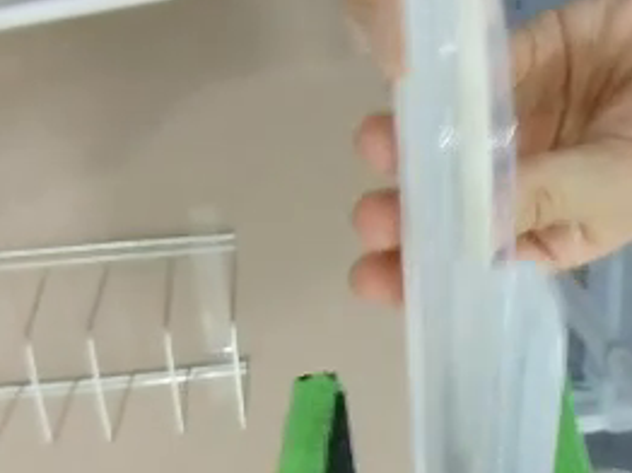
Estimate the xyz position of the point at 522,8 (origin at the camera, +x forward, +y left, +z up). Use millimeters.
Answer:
(1370, -330, 374)

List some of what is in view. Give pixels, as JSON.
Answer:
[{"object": "clear lid", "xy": [464, 343]}]

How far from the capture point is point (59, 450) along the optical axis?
22.44 inches

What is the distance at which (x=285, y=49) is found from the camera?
1.609 feet

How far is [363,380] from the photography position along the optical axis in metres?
0.569

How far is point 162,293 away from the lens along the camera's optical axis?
536 mm

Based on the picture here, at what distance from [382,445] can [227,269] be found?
0.548ft

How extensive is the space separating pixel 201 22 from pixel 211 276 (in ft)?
0.499

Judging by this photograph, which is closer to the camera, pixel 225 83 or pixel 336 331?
pixel 225 83

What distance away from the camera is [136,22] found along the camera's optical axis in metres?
0.479

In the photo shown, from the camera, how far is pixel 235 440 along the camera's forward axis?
577 millimetres

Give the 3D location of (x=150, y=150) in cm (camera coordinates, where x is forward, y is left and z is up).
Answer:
(50.5, 9.7, 4.9)

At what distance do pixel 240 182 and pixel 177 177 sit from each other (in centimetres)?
3.7

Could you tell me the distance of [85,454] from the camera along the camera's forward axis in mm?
572

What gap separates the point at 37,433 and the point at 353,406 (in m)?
0.215

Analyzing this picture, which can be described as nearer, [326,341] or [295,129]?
[295,129]

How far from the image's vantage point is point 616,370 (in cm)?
108.0

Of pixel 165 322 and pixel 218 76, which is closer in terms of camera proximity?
pixel 218 76
